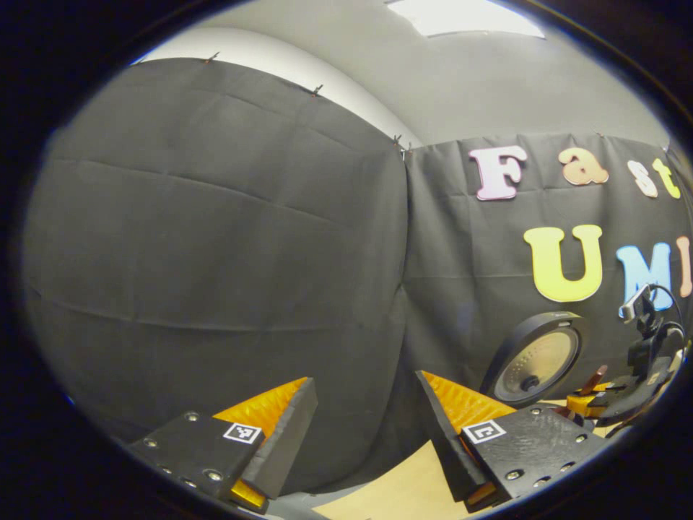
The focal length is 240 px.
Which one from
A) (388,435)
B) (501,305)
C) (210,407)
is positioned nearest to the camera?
(210,407)

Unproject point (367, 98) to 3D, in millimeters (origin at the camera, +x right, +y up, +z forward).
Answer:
(192, 2065, 1989)

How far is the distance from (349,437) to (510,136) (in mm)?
1854

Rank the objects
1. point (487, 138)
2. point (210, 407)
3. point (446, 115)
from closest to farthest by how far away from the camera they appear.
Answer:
point (210, 407)
point (487, 138)
point (446, 115)

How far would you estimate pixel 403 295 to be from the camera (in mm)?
1006

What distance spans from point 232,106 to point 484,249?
115.2cm

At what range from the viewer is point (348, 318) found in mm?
799

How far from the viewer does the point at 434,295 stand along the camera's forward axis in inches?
36.86

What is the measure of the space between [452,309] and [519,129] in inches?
109.58

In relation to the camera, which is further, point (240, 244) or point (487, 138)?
point (487, 138)

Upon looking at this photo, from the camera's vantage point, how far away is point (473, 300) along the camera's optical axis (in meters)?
0.832

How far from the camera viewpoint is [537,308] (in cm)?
63.6

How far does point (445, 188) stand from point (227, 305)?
111.5 centimetres

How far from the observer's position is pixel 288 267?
66.2 centimetres

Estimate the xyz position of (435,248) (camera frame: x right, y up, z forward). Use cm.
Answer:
(40.7, 6.3, 99.8)

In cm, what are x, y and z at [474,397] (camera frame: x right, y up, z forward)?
(7.2, -9.1, 9.5)

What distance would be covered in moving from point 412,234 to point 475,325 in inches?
22.28

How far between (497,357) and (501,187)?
0.911 meters

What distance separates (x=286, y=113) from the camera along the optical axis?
0.702 meters

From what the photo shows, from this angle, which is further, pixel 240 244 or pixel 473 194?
pixel 473 194

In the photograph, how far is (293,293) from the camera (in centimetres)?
66.2

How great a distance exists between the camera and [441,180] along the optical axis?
1.082 meters

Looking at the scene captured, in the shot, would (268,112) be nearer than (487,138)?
Yes
